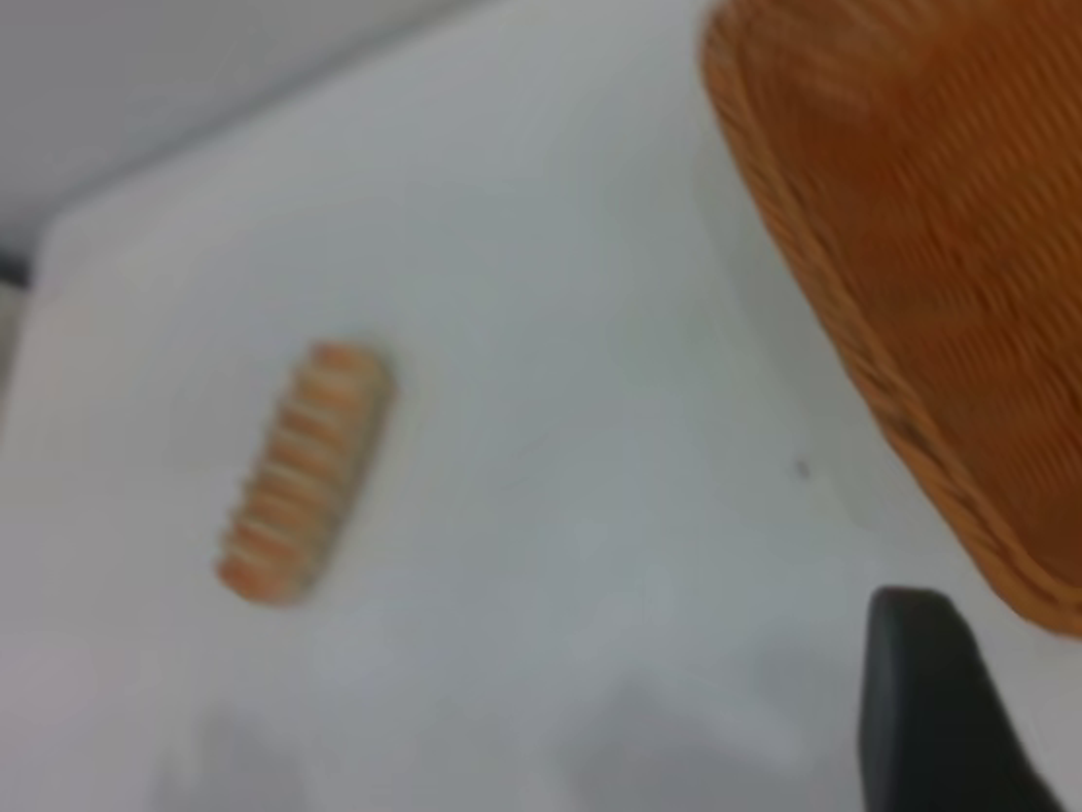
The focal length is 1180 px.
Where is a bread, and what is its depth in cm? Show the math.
Position in the image: (304, 470)
Edge pixels: (254, 603), (361, 341)
Apparent span = √((361 - 254)² + (603 - 341)²) = 283 px
Physical span ≈ 14.4 cm
Distance = focal length × physical span / apparent span = 1180 × 14.4 / 283 = 60.0 cm
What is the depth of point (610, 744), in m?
0.502
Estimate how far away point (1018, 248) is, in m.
0.450
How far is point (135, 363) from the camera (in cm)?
83.8
